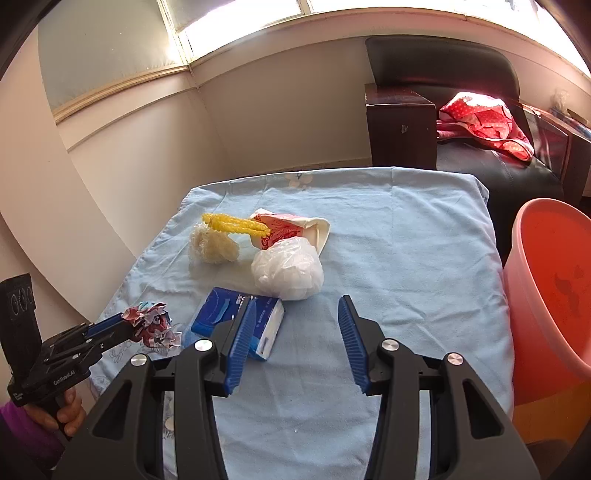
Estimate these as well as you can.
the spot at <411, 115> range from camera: 44.0 cm
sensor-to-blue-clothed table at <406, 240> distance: 22.6 cm
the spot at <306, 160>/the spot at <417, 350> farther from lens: the spot at <306, 160>
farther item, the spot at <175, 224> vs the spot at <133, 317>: the spot at <175, 224>
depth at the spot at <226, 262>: 27.8 cm
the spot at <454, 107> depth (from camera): 55.2 cm
